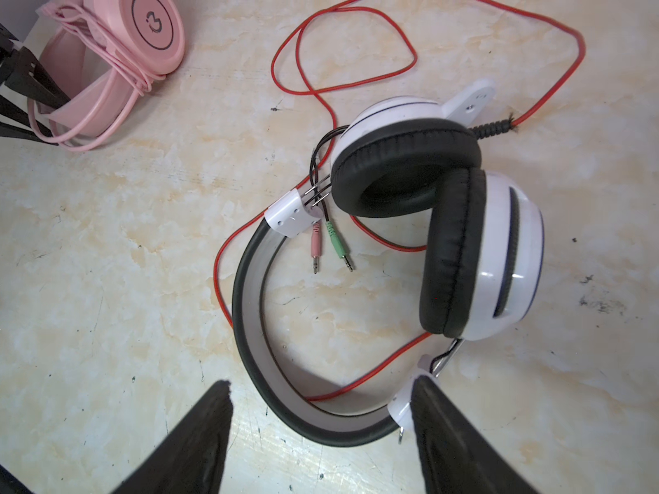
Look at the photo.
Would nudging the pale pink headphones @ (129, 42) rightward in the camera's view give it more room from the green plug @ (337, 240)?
No.
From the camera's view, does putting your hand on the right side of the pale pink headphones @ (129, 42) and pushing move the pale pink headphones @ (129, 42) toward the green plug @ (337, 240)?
No.
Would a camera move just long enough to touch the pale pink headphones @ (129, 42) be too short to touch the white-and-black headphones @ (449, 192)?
No.
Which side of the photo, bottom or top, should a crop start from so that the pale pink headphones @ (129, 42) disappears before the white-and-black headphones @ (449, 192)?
Top.
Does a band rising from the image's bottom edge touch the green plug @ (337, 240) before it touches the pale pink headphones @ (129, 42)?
Yes.
